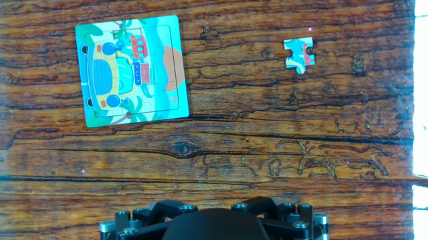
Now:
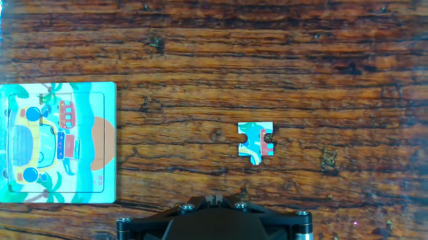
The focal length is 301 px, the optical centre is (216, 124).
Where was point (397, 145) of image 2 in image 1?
[409, 46]
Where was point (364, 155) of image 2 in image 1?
[384, 57]
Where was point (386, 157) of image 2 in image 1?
[401, 57]
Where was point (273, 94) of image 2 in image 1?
[309, 14]
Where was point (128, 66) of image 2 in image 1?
[186, 1]
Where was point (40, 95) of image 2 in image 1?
[113, 32]
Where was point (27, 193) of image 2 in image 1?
[112, 117]
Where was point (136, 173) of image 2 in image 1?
[202, 91]
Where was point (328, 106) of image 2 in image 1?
[354, 20]
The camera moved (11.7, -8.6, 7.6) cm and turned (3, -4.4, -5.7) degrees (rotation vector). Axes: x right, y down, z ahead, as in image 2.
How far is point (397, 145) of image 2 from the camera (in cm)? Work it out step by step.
In image 1: (409, 46)
Lens distortion: small
Corrected for the turn = (409, 46) rotated by (-3, 4.4, 5.7) degrees = (447, 80)
Parallax in y = 80 - 145 = -65 px
Pixels from centre = 80 - 124 = -44 px
Depth = (focal length * move down - pixels from centre * move ahead) / parallax = (301 * (-8.6) - (-44) * 7.6) / (-65) = (-2588.6 - (-334.4)) / (-65) = -2254.2 / (-65) = 34.7 cm
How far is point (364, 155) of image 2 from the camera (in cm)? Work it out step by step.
In image 1: (384, 57)
Lens distortion: small
Corrected for the turn = (384, 57) rotated by (-3, 4.4, 5.7) degrees = (419, 89)
Parallax in y = 89 - 155 = -66 px
Pixels from centre = 89 - 124 = -35 px
Depth = (focal length * move down - pixels from centre * move ahead) / parallax = (301 * (-8.6) - (-35) * 7.6) / (-66) = (-2588.6 - (-266)) / (-66) = -2322.6 / (-66) = 35.2 cm
